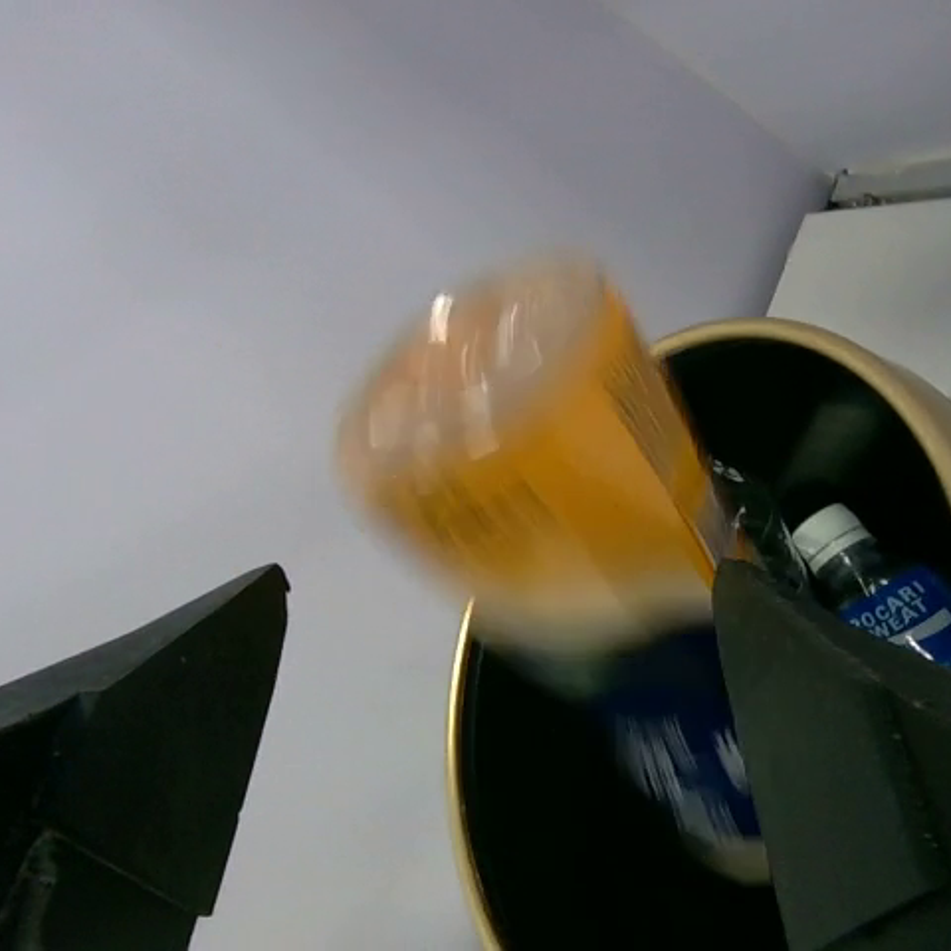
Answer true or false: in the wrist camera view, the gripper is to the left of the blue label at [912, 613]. true
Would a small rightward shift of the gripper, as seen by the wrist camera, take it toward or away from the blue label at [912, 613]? toward
